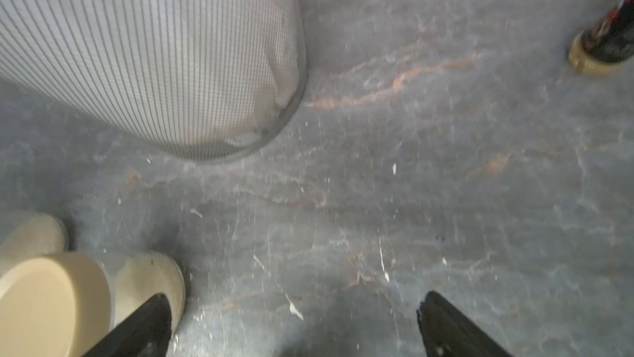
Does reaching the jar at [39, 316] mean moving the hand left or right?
Left.
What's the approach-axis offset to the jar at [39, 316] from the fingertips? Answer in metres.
0.036 m.
